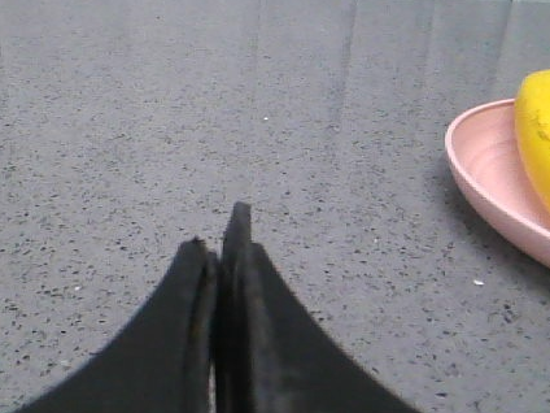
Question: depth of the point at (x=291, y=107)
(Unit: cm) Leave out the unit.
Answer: 42.4

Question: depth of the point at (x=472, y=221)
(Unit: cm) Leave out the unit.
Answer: 31.0

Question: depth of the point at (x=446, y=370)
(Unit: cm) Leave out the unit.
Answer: 22.5

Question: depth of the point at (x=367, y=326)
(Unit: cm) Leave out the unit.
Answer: 23.9

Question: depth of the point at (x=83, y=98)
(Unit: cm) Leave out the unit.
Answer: 41.2

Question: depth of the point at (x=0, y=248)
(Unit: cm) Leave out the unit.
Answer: 26.1

